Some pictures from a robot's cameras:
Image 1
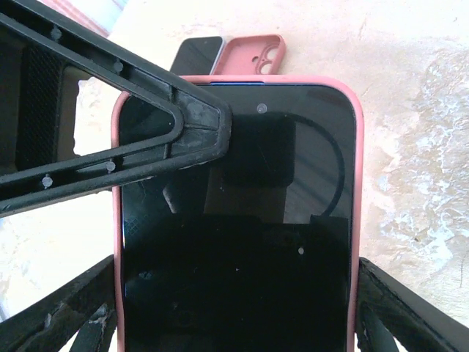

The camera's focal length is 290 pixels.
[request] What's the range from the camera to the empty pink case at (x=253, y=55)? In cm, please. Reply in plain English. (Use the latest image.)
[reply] Looks like 30 centimetres.
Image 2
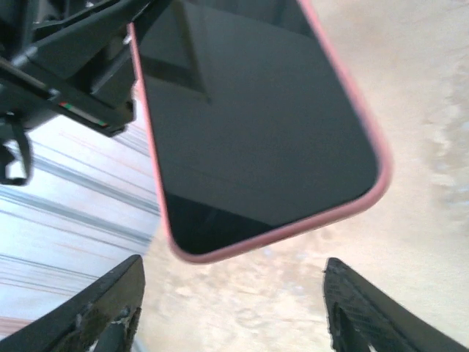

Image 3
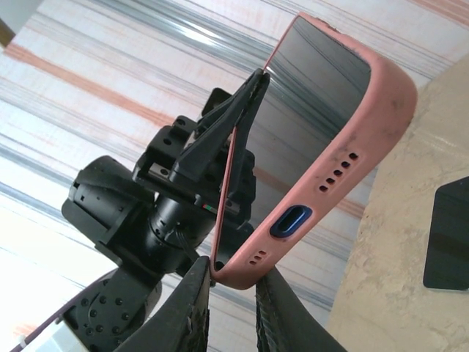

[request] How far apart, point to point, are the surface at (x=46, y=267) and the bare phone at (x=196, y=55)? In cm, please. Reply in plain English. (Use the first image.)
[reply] Close to 33 centimetres.
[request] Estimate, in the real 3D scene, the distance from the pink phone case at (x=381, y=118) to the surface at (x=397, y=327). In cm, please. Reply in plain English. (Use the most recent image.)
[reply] Around 44 centimetres.
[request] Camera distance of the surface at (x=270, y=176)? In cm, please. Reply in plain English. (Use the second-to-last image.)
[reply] 9 centimetres.
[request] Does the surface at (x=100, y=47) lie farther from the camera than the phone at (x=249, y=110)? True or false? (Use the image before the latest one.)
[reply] True.
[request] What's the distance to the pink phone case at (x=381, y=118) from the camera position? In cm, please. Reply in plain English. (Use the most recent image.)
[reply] Looks like 5 centimetres.
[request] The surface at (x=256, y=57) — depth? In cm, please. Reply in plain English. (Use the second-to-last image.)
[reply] Approximately 10 centimetres.
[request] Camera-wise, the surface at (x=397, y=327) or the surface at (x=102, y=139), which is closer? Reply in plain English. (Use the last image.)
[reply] Should be the surface at (x=397, y=327).
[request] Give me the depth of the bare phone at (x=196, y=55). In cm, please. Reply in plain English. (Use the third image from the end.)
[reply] The depth is 34 centimetres.
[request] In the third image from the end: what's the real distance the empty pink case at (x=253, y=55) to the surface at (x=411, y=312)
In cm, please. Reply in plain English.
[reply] Close to 29 centimetres.
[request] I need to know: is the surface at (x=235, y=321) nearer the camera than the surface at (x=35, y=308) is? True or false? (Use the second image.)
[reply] True.
